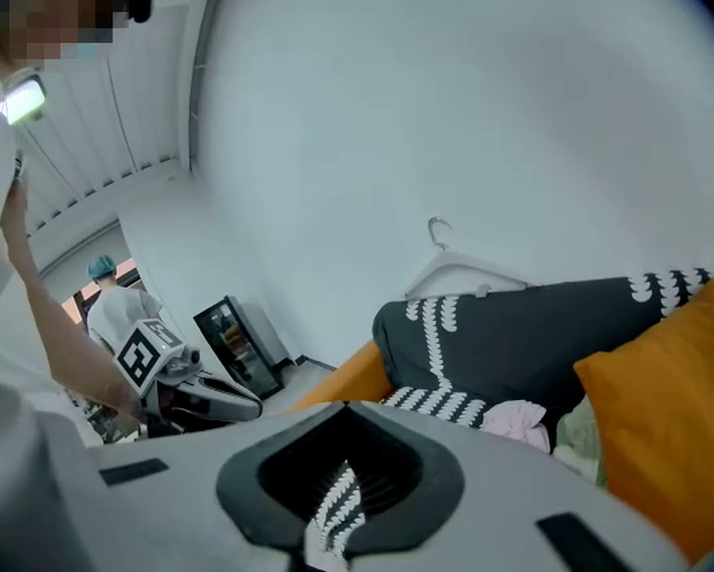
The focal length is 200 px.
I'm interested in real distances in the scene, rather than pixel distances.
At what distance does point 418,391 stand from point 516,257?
50.4 cm

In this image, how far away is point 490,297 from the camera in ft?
1.49

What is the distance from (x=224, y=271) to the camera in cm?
180.4

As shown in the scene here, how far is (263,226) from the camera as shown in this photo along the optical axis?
3.765 feet

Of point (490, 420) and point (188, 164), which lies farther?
point (188, 164)

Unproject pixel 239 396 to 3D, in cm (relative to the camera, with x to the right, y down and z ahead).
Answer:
(-15.1, 14.1, 21.6)

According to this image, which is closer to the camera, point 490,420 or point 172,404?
point 172,404

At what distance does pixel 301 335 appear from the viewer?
1.52 m

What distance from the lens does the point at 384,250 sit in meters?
0.68

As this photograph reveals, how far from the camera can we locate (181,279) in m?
1.56

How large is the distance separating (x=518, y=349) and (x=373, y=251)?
524 mm

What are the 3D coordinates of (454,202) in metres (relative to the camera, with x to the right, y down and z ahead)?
(0.242, -0.210, 0.466)

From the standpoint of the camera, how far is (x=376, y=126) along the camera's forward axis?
0.49m

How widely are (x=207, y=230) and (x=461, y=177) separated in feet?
7.21

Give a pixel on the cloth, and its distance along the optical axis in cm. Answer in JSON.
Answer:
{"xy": [518, 423], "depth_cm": 29.2}

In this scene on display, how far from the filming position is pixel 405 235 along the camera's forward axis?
0.60m

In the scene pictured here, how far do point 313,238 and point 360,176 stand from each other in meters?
0.38

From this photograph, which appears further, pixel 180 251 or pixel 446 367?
pixel 180 251
